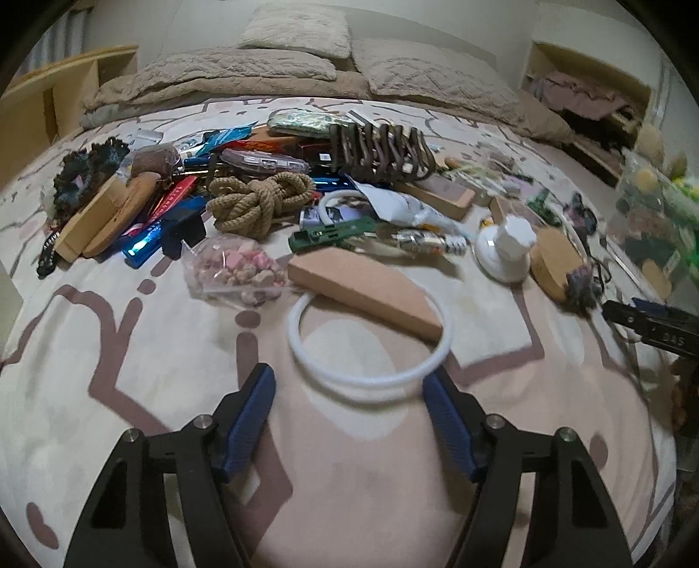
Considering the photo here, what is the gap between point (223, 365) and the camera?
0.113 m

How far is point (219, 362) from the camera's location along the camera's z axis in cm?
11.4

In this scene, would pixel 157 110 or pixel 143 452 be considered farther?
pixel 157 110

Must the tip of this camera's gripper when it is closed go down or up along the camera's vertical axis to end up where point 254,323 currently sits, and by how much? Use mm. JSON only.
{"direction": "up", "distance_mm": 23}

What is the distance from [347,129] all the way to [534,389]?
0.241 metres

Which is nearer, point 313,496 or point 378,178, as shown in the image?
point 313,496

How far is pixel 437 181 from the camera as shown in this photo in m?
0.246

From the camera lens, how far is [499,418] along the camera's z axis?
0.072 m

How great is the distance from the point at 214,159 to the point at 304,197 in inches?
4.87

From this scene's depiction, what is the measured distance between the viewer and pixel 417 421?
10.6 cm

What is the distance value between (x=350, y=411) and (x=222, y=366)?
6.2 cm

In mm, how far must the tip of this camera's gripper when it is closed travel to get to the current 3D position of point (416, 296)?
53

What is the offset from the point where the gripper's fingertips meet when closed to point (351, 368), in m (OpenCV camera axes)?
(0.003, -0.003, -0.009)

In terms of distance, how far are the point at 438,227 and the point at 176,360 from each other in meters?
0.186

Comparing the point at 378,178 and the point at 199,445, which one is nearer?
the point at 199,445

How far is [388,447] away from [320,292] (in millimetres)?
89

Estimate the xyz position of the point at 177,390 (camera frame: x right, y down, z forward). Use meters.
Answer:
(-0.077, 0.041, 0.100)

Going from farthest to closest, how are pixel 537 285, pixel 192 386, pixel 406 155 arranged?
pixel 406 155, pixel 537 285, pixel 192 386

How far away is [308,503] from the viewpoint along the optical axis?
0.077 m

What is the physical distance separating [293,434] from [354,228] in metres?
0.115

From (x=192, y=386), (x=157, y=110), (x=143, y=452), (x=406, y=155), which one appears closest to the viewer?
(x=143, y=452)

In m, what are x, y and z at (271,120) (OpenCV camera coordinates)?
(-0.087, -0.206, 0.250)

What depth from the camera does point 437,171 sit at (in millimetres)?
274

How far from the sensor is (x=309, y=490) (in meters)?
0.081

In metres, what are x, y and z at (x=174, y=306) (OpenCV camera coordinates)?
(-0.098, 0.004, 0.131)

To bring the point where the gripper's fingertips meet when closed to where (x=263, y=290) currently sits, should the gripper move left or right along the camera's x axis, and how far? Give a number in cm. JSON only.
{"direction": "left", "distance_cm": 4.5}

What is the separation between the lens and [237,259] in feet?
0.448
